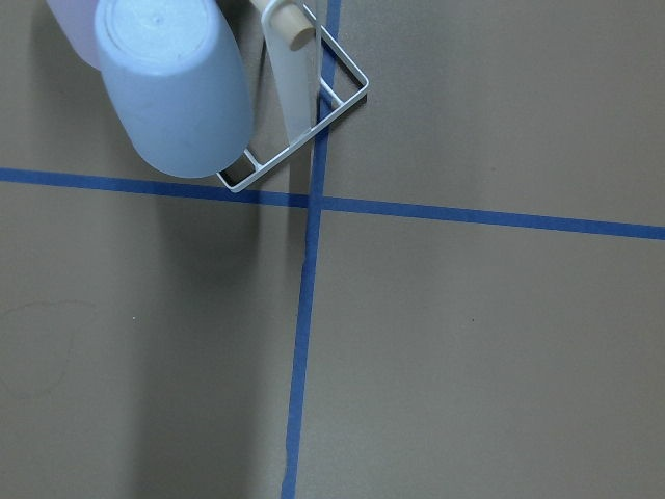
From where this photo was taken, how far away is point (x=127, y=208)?
a: 4.4 in
b: 7.9 in
c: 14.3 in
d: 2.4 in
c
How far back from the lens is point (x=196, y=50)?
a: 11.7 in
b: 8.2 in
b
From this vantage point, how far off is point (x=301, y=74)?
a: 24.0 in
b: 10.0 in
c: 15.5 in
d: 6.4 in
b
Tell me the distance from the camera to point (x=576, y=55).
a: 14.9 in
b: 30.6 in
a
What depth does the camera see point (x=602, y=453) at?
a: 14.1 in
b: 7.3 in
c: 1.9 in
d: 3.8 in
a
How far is point (x=630, y=390) from where the picture was taken?
a: 14.2 in
b: 7.8 in
c: 25.7 in
d: 4.3 in
a
How far is point (x=621, y=327) from me, looking through this camera?
a: 14.3 in
b: 5.4 in
c: 8.8 in
a
